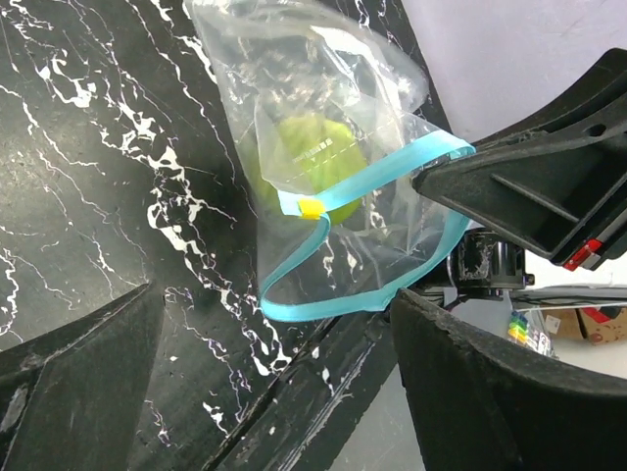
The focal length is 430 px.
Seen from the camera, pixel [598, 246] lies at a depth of 223 millimeters.
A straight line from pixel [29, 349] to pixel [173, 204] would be 297 millimeters long.
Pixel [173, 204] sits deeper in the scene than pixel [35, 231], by 79 millimeters.
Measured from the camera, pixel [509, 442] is 73 millimeters away.
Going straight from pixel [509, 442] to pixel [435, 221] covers 178 millimeters.
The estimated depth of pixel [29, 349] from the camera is 83 millimeters.
